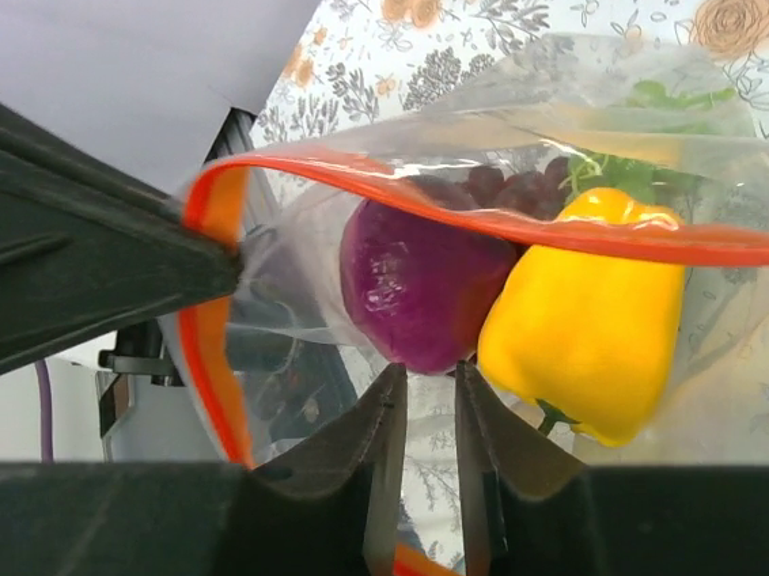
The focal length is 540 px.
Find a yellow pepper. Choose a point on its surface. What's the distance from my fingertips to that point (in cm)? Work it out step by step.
Where the fingertips would meet: pixel (430, 375), depth ≈ 14.9 cm
Yellow pepper: pixel (578, 337), depth ≈ 17.6 cm
Forward = object depth - fingertip depth = 17.6 - 14.9 = 2.7 cm
Right of the fingertips ≈ 4.8 cm
Down from the fingertips ≈ -0.9 cm
Distance = √(forward² + right² + down²) = √(2.7² + 4.8² + (-0.9)²) = 5.6 cm
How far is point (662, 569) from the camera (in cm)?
3.0
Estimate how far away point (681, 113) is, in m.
0.261
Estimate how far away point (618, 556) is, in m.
0.030
